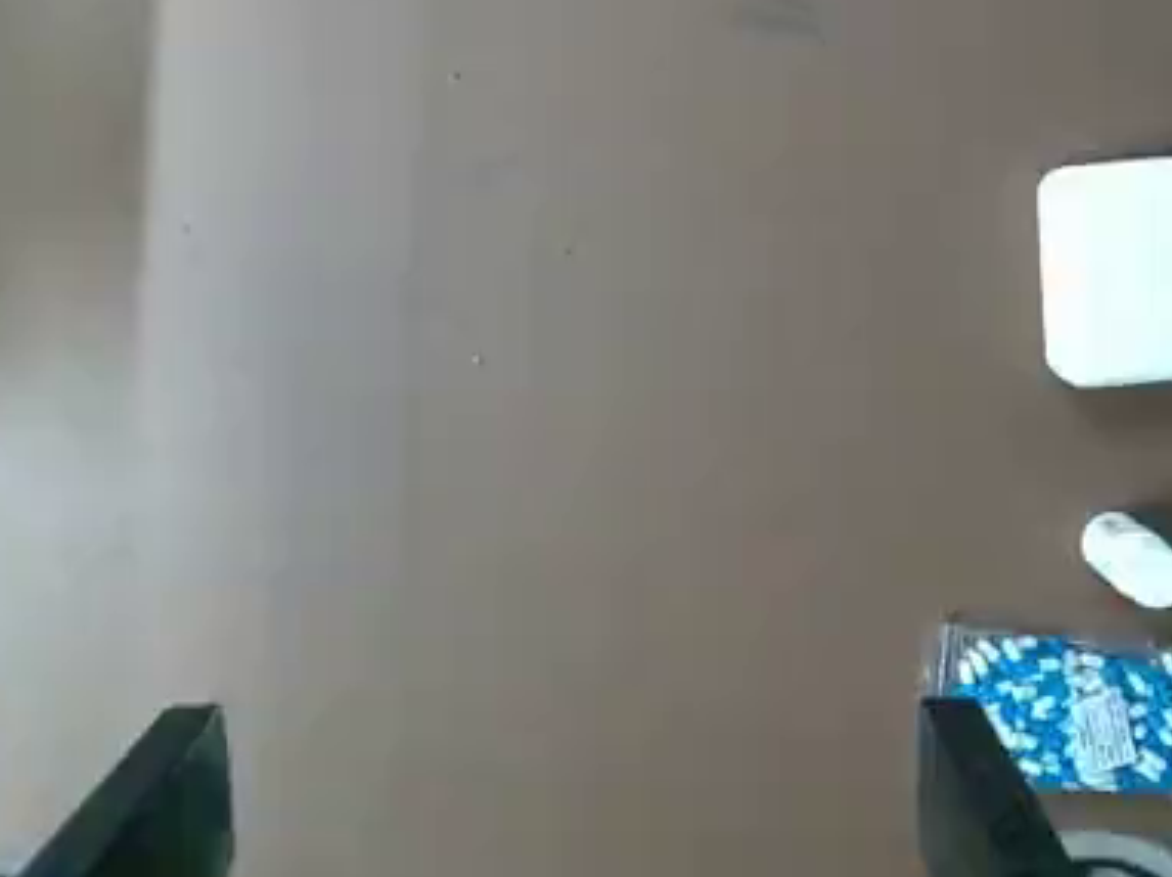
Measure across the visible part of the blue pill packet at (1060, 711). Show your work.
Physical size ≈ 8.3 cm
Edge pixels: (1053, 792), (1067, 636)
Size in the image = √((1067 - 1053)² + (792 - 636)²) = 157 px
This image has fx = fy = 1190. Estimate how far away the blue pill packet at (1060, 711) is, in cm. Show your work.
Depth = focal length · physical size / size in the image = 1190 · 8.3 / 157 = 62.9 cm
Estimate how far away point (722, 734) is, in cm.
62.8
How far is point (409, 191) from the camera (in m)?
0.59
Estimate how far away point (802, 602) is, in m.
0.62
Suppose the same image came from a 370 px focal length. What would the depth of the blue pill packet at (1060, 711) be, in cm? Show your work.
Depth = focal length · physical size / size in the image = 370 · 8.3 / 157 = 19.6 cm
